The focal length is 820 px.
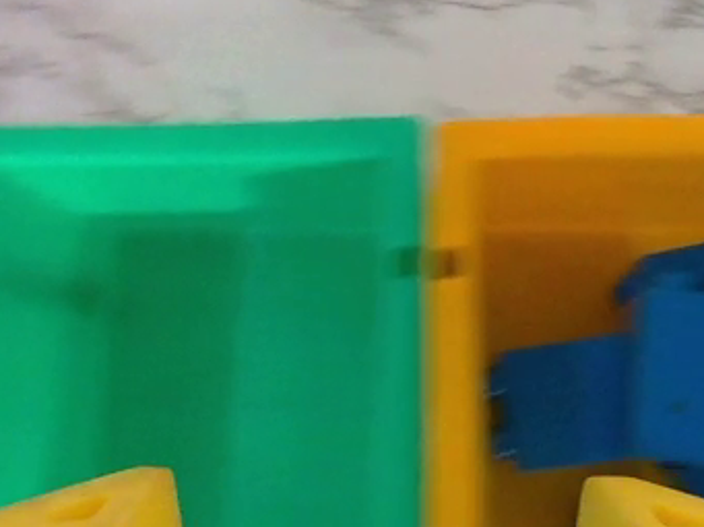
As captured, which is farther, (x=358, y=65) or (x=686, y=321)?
(x=358, y=65)

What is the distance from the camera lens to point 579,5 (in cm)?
27.0

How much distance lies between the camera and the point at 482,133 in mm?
185

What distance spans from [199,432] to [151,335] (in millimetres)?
35

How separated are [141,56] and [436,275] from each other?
6.38 inches

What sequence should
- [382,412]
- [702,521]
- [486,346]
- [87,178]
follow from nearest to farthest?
[702,521], [382,412], [87,178], [486,346]

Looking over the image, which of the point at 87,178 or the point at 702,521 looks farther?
the point at 87,178

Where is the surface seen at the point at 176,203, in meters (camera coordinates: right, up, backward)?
(-0.051, 0.018, -0.236)

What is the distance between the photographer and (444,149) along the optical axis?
0.185m

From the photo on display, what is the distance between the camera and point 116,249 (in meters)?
0.270

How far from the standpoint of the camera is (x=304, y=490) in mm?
253

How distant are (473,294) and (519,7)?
136 mm

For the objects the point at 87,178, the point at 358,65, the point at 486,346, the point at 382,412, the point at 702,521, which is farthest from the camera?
the point at 358,65

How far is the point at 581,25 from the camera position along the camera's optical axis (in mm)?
268

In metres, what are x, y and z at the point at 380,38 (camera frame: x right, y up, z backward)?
(0.010, 0.078, -0.277)

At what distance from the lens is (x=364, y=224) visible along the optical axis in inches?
9.83

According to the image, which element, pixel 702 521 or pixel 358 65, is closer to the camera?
pixel 702 521

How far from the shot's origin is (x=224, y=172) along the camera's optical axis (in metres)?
0.204

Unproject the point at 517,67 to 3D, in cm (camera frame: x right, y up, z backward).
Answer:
(5.6, 6.6, -26.9)

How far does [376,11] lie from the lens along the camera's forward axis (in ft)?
0.915

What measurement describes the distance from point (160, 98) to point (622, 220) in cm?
16.1

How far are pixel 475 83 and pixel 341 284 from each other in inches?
3.19

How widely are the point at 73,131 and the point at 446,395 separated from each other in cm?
11.0
